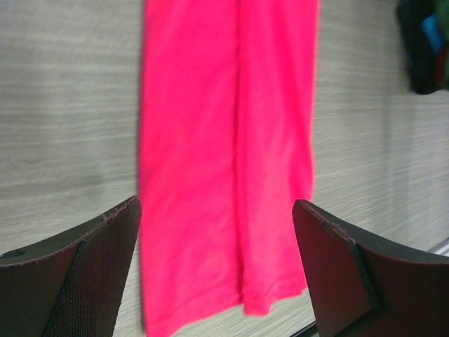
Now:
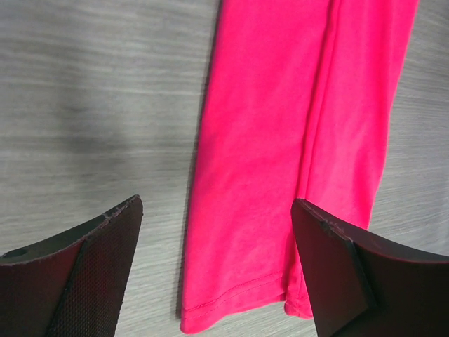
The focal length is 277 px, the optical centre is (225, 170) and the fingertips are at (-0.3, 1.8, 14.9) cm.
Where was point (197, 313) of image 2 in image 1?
[160, 323]
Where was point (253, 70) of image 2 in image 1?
[178, 111]
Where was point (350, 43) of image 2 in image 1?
[261, 79]
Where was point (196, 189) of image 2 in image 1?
[143, 215]
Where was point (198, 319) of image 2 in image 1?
[162, 329]
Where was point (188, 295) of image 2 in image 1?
[148, 307]
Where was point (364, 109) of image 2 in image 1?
[286, 129]
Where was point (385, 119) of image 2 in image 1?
[307, 134]
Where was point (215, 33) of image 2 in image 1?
[141, 85]
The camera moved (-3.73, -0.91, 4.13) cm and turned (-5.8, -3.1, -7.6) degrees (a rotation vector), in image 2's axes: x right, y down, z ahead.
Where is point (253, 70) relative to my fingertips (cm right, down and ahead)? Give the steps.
In image 1: (178, 111)
Lens distortion: small
Without the rotation = (178, 111) rotated by (5.8, 3.1, 7.6) degrees = (202, 77)
Shift in x = 202 − 253 = -51 px
Pixels from centre = 202 − 225 = -23 px
Depth = (focal length × move right − pixels from centre × move ahead) / shift = (277 × (-3.73) − (-23) × 4.13) / (-51) = (-1033.21 − (-94.99)) / (-51) = -938.22 / (-51) = 18.4 cm
Right of the camera = (x − centre x) × depth / focal length = (253 − 225) × 18.4 / 277 = 1.9 cm
Down from the camera = (y − centre y) × depth / focal length = (70 − 170) × 18.4 / 277 = -6.6 cm
From the fingertips = (right, down, depth) − fingertips = (1.9, -6.6, 18.4) − (-0.3, 1.8, 14.9) = (2.2, -8.4, 3.5) cm
Between the fingers? no
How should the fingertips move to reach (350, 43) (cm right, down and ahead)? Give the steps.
In image 1: (261, 79)
Lens distortion: small
Without the rotation = (261, 79) rotated by (5.8, 3.1, 7.6) degrees = (292, 53)
Shift in x = 292 − 350 = -58 px
Pixels from centre = 292 − 225 = 67 px
Depth = (focal length × move right − pixels from centre × move ahead) / shift = (277 × (-3.73) − 67 × 4.13) / (-58) = (-1033.21 − 276.71) / (-58) = -1309.92 / (-58) = 22.6 cm
Right of the camera ≈ 10.4 cm
Down from the camera ≈ -10.4 cm
From the fingertips = (right, down, depth) − fingertips = (10.4, -10.4, 22.6) − (-0.3, 1.8, 14.9) = (10.7, -12.2, 7.7) cm
Between the fingers? no
